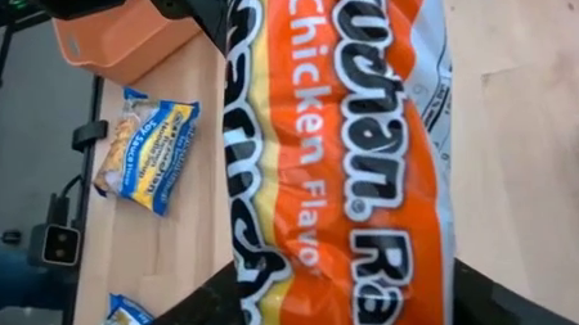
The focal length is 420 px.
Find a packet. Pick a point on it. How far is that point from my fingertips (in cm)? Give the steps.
Where the fingertips would meet: pixel (326, 250), depth: about 10.9 cm
Packet: pixel (138, 174), depth: about 46.5 cm
Forward = object depth - fingertip depth = 46.5 - 10.9 = 35.6 cm
Right of the fingertips: about -17.6 cm
Down from the fingertips: about -2.4 cm
Distance = sqrt(forward^2 + right^2 + down^2) = sqrt(35.6^2 + (-17.6)^2 + (-2.4)^2) = 39.8 cm
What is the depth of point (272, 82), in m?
0.062
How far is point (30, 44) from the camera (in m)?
2.225
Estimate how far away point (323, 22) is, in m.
0.061
